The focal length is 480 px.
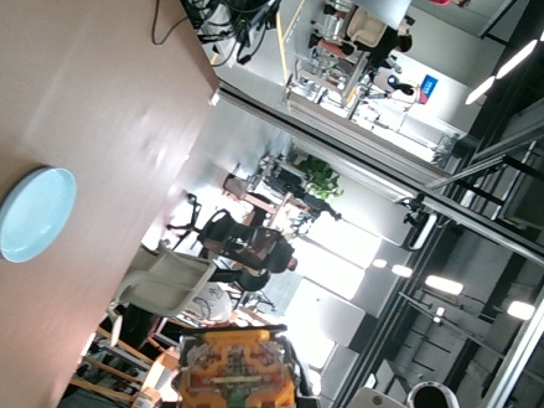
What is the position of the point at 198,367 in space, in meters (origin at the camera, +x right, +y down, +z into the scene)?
(-0.024, 0.053, 0.151)

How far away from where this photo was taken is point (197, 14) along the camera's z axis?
1126mm

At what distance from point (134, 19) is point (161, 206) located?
75.6 centimetres

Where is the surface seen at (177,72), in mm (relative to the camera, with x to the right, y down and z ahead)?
(-228, -316, 1187)

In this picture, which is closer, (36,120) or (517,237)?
(36,120)

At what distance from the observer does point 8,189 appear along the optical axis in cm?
75.9

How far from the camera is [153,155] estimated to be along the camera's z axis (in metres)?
1.285

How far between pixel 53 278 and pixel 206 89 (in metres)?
0.698

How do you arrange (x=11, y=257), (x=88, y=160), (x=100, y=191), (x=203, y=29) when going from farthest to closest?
(x=203, y=29)
(x=100, y=191)
(x=88, y=160)
(x=11, y=257)

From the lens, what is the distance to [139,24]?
0.916 m

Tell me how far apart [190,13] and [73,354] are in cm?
101.1

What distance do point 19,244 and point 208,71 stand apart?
0.760 m

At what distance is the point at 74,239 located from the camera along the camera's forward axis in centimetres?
106.5

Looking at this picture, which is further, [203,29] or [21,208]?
[203,29]

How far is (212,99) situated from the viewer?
5.004 feet

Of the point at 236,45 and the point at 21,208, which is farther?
the point at 236,45

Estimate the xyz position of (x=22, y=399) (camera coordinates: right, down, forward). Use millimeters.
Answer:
(-642, 504, 1187)

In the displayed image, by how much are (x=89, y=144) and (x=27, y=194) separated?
18.8 cm

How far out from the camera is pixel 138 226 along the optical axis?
1.436m

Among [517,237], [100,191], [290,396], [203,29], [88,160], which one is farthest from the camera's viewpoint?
[517,237]

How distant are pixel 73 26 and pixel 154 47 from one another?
0.927ft

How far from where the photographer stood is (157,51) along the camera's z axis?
1037 mm

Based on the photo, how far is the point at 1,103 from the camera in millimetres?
664
